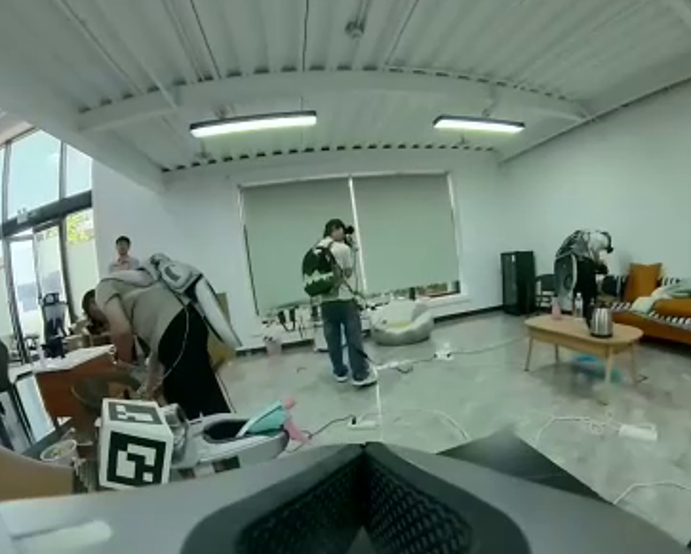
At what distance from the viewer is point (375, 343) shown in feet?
12.376

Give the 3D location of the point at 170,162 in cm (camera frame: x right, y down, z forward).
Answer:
(-247.6, -164.4, 369.2)

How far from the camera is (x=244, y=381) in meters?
3.095

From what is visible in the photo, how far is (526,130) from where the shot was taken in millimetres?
3748

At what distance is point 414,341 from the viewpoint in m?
3.592

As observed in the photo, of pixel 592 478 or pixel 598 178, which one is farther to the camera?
pixel 598 178

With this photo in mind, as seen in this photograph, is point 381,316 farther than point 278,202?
No

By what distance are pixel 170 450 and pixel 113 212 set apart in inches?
207.24

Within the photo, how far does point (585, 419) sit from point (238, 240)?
4.544 m

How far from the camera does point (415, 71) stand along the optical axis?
2418 millimetres

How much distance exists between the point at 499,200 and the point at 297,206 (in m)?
3.486

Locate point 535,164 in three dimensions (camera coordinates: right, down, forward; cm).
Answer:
(295.7, -184.5, 389.9)

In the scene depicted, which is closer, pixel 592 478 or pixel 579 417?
pixel 592 478

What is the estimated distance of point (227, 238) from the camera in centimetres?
426.8

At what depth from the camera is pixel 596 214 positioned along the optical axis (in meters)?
2.999

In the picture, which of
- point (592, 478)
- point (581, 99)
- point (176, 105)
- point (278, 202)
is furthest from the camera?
point (278, 202)

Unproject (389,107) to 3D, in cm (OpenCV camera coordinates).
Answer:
(48.6, -200.6, 315.5)

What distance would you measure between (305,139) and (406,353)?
310.8 centimetres

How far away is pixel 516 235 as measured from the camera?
453.1 centimetres

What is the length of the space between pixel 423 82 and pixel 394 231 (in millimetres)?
2437

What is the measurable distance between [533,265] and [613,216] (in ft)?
5.008

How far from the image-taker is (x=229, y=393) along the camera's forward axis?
2.815 meters

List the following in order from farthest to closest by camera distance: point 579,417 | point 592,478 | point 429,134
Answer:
point 429,134 → point 579,417 → point 592,478
